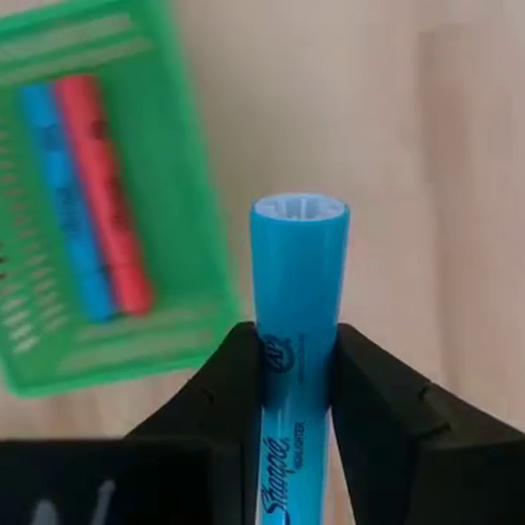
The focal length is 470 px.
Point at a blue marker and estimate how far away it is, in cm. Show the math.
Pixel: (41, 110)
Endpoints: (33, 84), (103, 319)
Size in the image = √((103 - 33)² + (319 - 84)²) = 245 px
True size ≈ 11.7 cm
Distance = focal length · true size / size in the image = 470 · 11.7 / 245 = 22.4 cm
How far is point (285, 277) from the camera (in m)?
0.086
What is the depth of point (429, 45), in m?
0.227
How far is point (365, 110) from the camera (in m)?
0.236
